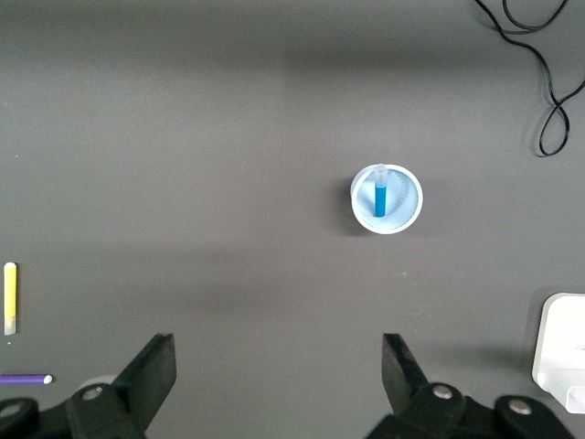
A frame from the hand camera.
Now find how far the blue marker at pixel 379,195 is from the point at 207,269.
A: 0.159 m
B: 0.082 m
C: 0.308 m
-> C
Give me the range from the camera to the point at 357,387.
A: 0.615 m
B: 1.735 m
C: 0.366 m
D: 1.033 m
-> A
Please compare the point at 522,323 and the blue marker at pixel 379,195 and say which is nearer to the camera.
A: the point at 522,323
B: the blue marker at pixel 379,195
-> B
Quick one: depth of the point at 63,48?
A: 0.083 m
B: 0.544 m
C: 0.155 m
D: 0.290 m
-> B
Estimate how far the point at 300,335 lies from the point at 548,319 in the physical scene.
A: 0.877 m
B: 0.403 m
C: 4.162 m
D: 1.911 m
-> B
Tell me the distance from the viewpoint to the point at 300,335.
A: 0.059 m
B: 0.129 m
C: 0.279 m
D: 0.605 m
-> D
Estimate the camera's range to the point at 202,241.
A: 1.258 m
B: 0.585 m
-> B
